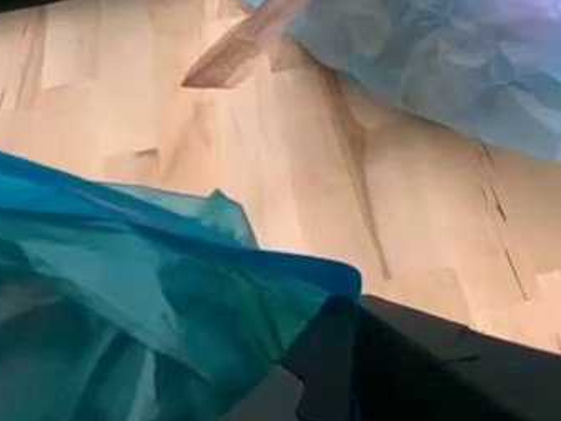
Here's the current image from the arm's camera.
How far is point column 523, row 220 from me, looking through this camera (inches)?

Estimated at 13.0 inches.

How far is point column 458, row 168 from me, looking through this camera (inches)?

Estimated at 13.9 inches.

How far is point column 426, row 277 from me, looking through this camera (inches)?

Estimated at 12.7 inches.

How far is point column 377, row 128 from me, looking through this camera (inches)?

Estimated at 14.7 inches.

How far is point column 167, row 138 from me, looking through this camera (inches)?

Estimated at 15.4 inches.

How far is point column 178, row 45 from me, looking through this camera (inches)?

Estimated at 17.1 inches.

